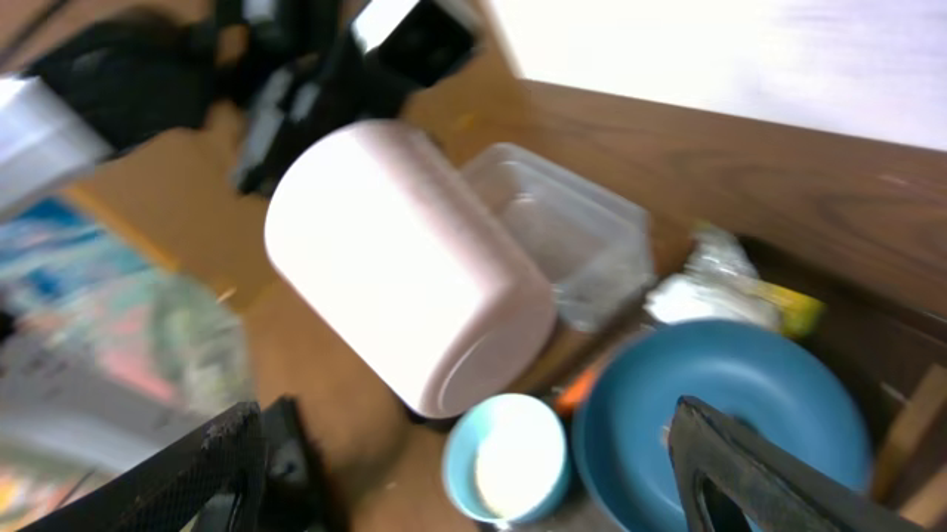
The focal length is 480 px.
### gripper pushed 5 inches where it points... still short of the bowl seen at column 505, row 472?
yes

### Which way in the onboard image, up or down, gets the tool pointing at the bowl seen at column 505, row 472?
down

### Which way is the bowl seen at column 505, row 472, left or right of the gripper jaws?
right

